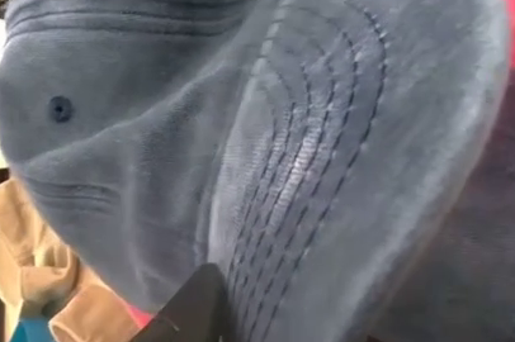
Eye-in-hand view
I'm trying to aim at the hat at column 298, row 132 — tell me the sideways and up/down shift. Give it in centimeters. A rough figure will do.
Right 1 centimetre, then up 4 centimetres

